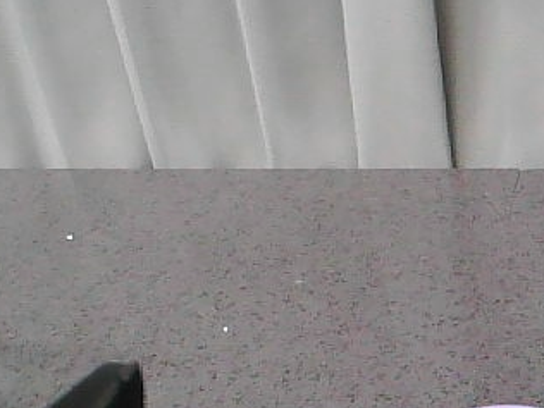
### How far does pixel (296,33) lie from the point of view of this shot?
About 79.5 cm

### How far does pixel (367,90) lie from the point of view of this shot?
About 79.0 cm

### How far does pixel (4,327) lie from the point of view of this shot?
About 70.2 cm

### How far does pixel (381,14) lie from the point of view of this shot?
About 74.5 cm

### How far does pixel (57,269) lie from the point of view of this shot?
About 76.8 cm

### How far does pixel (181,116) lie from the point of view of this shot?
About 88.3 cm

